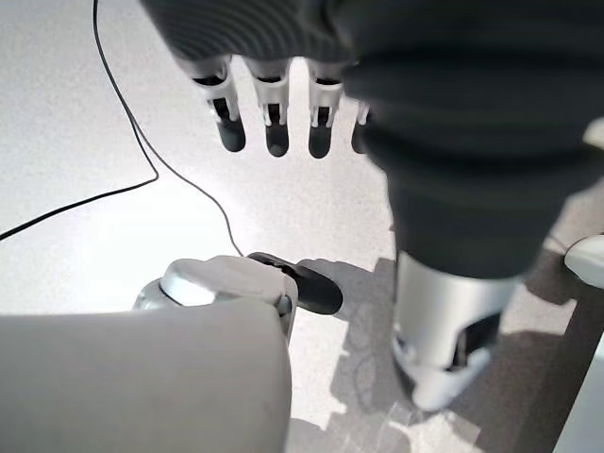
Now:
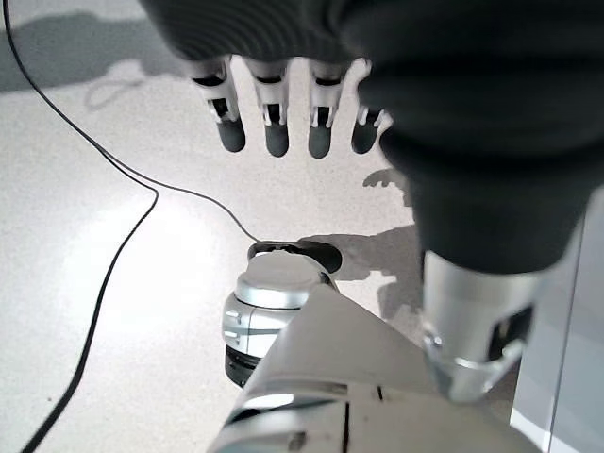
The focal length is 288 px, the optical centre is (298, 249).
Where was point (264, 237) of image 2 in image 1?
[268, 247]
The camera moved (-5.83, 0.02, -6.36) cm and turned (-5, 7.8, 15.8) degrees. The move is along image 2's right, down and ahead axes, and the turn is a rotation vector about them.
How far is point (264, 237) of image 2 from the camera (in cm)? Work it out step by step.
Match in image 1: (268, 247)
Lens distortion: small
With the camera's turn undone = (268, 247) rotated by (5, -7.8, -15.8) degrees = (225, 236)
Shift in x = 225 - 264 = -39 px
Pixels from centre = 225 - 298 = -73 px
Depth = (focal length * move right - pixels from centre * move ahead) / shift = (288 * (-5.83) - (-73) * (-6.36)) / (-39) = (-1679.04 - 464.28) / (-39) = -2143.32 / (-39) = 55.0 cm
